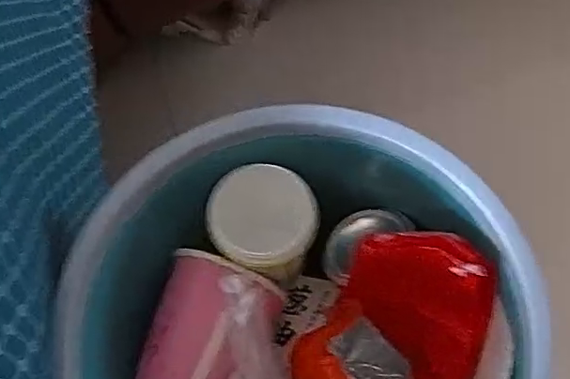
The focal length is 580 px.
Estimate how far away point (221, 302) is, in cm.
30.0
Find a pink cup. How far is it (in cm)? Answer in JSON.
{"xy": [189, 341], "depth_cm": 29.8}
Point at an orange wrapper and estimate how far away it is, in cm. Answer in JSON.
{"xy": [353, 373], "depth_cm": 27.4}
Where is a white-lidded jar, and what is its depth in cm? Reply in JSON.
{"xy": [264, 214], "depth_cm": 29.0}
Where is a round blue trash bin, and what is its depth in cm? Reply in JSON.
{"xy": [522, 298], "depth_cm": 23.8}
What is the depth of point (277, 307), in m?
0.308
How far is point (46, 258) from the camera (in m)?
0.265
